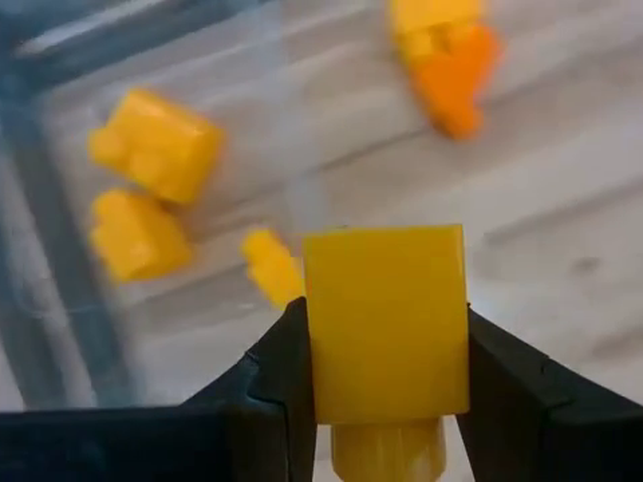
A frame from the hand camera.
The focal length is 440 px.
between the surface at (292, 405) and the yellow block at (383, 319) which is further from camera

The yellow block at (383, 319)

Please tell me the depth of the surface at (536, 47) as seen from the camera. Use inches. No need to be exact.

13 inches

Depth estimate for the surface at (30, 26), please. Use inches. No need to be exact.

14 inches

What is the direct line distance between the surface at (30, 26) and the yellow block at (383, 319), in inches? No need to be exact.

16 inches

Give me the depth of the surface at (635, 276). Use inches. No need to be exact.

12 inches

